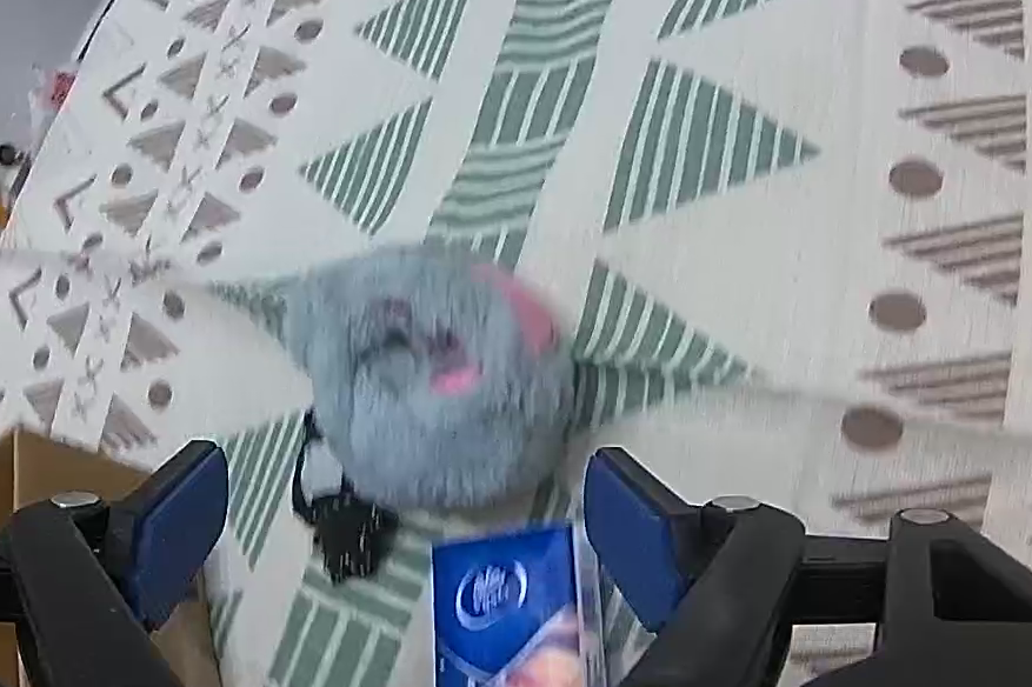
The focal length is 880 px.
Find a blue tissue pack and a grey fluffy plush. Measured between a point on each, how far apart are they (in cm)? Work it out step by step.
Blue tissue pack: at (517, 601), depth ≈ 23.8 cm
Grey fluffy plush: at (379, 325), depth ≈ 25.5 cm
Offset in the image plane ≈ 8.9 cm
Depth offset = 25.5 − 23.8 = 1.7 cm
Total distance = √(offset in the image plane² + depth offset²) = √(8.9² + 1.7²) = 9.1 cm
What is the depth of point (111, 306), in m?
0.457
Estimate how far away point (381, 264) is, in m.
0.257
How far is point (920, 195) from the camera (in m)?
0.238
